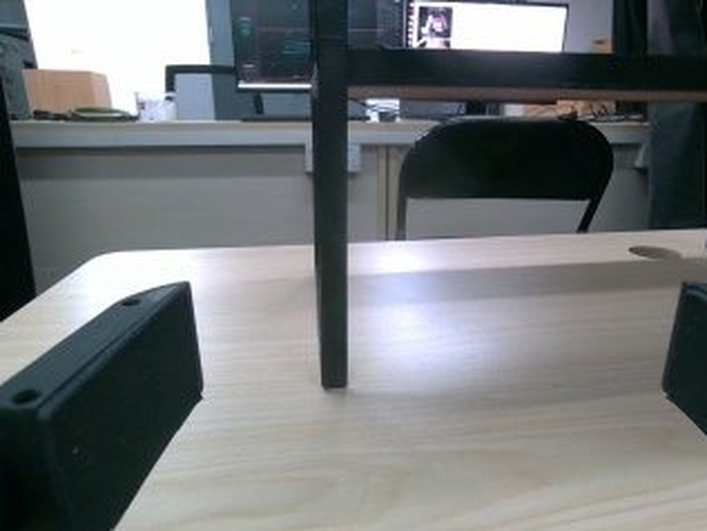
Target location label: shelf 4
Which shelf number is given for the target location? The target location is shelf 4.
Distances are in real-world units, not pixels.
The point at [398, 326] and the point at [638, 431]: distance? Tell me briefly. Best guess: 17.9 cm.
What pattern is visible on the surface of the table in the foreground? A light wood grain
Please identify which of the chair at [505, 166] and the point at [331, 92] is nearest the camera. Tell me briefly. The point at [331, 92].
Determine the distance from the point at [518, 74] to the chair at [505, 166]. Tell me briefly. Straight line: 69.6 cm.
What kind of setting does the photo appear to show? An office or laboratory workspace
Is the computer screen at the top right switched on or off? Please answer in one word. On
